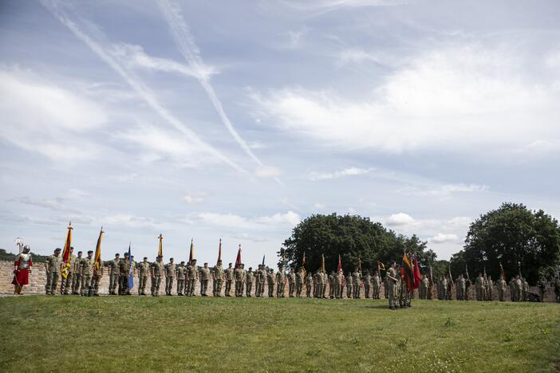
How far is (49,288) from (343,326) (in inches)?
593

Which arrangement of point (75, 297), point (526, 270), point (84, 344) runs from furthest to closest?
point (526, 270), point (75, 297), point (84, 344)

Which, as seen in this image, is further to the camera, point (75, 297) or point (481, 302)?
point (481, 302)

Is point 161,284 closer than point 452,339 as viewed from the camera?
No

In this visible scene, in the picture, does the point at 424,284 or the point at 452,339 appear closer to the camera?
the point at 452,339

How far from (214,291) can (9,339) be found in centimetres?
1558

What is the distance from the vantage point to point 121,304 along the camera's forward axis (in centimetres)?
1862

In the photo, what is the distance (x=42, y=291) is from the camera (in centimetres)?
2716

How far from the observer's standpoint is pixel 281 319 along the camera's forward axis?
17.9 metres

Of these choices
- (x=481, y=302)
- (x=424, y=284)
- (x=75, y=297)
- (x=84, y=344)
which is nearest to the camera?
(x=84, y=344)

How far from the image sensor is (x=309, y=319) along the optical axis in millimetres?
18000

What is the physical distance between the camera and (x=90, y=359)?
12.5 meters

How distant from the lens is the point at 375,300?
29.5 m

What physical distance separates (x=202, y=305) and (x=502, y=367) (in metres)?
13.1

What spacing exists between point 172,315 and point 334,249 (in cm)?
4473

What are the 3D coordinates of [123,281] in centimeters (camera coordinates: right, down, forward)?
(-871, 529, 2500)

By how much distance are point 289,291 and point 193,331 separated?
20.8 meters

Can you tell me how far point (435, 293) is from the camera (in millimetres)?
45969

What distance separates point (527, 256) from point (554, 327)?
46356 millimetres

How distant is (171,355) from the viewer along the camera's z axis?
42.7 feet

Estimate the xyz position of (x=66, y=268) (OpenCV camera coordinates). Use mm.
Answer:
(-10814, 4184, 22812)

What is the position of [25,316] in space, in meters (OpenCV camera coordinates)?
(-8.95, 4.56, 15.85)

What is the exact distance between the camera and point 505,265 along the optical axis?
54.0 meters
